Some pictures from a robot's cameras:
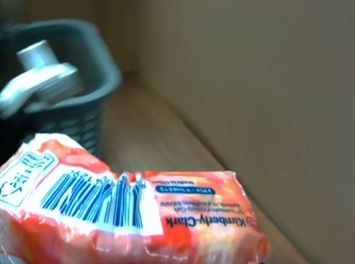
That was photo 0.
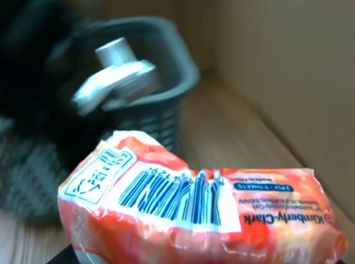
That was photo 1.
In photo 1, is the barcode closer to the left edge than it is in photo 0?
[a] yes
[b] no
b

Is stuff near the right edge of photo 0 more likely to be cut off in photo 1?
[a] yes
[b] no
a

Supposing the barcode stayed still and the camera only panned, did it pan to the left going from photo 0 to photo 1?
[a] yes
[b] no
a

